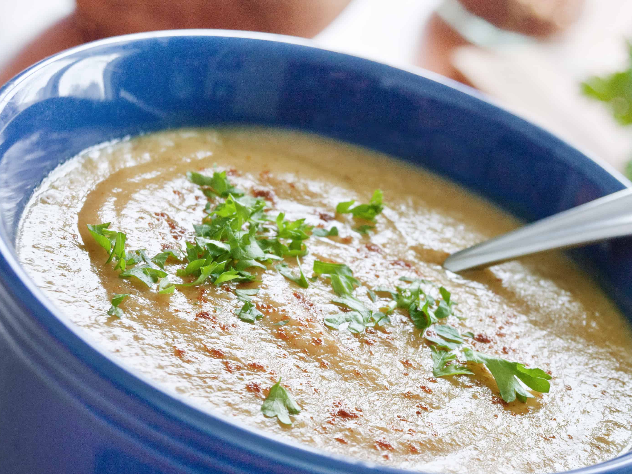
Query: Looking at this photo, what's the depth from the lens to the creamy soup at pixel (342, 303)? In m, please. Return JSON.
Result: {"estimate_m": 0.221}
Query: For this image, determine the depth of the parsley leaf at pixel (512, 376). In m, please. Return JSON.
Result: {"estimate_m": 0.216}
